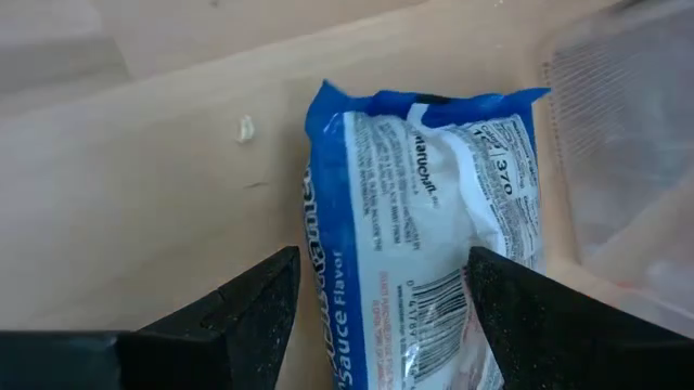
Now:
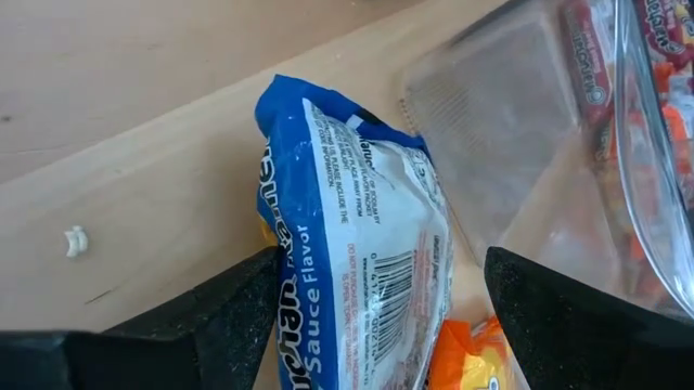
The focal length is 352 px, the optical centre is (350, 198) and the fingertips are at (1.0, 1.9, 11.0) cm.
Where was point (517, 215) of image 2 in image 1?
[633, 221]
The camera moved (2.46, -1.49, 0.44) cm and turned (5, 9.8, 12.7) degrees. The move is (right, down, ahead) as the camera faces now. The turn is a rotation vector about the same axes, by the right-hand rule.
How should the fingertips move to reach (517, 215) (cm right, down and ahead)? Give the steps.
In image 1: (633, 221)
Lens distortion: small
Without the rotation = (633, 221) rotated by (-5, -9.8, -12.7) degrees = (547, 198)
Parallax in x = 547 − 517 = 30 px
Pixels from centre = 547 − 350 = 197 px
Depth = (focal length × move right − pixels from centre × move ahead) ÷ parallax = (352 × 2.46 − 197 × 0.44) ÷ 30 = (865.92 − 86.68) ÷ 30 = 779.24 ÷ 30 = 26.0 cm
Right of the camera ≈ 12.5 cm
Down from the camera ≈ 1.2 cm
Offset = (right, down, depth) − fingertips = (12.5, 1.2, 26.0) − (1.0, 1.9, 11.0) = (11.5, -0.7, 15.0) cm
Between the fingers? no
